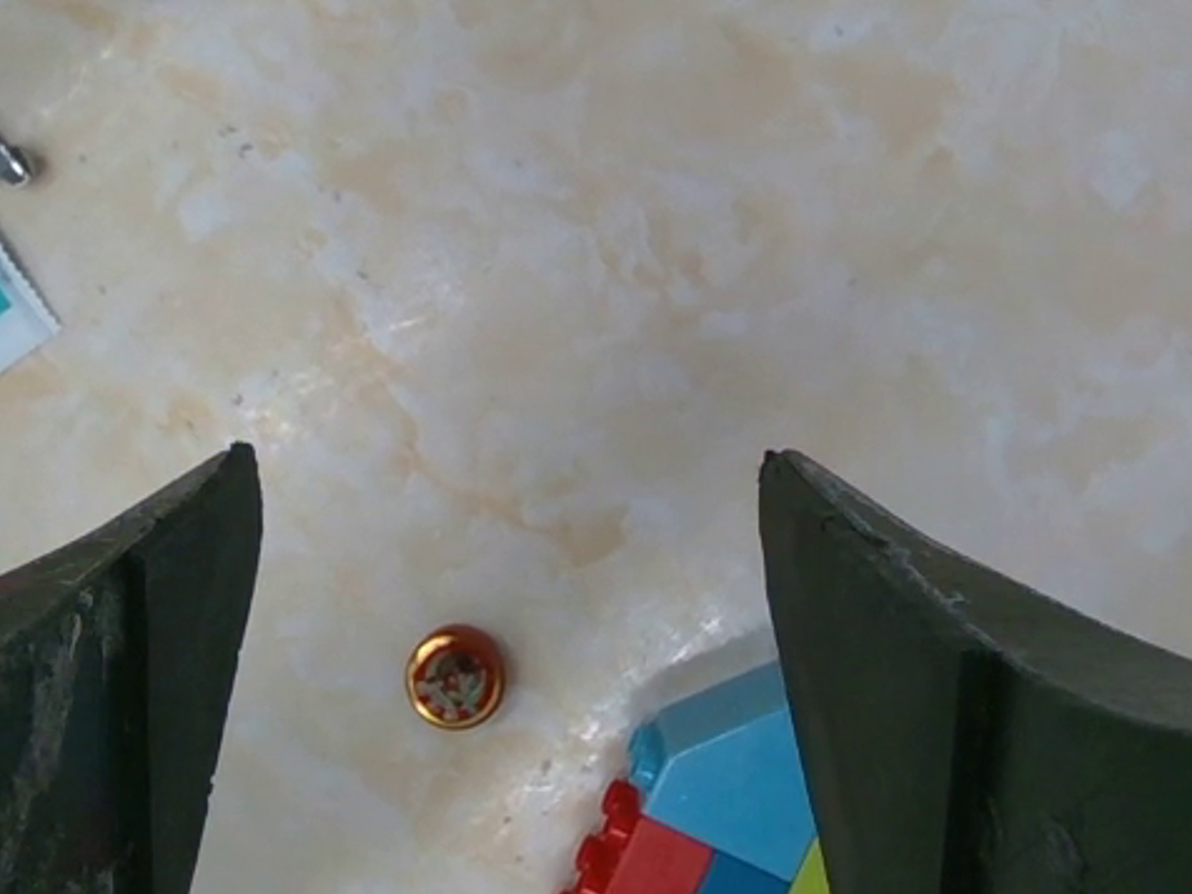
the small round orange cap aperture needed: 3 cm.
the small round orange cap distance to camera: 28 cm.
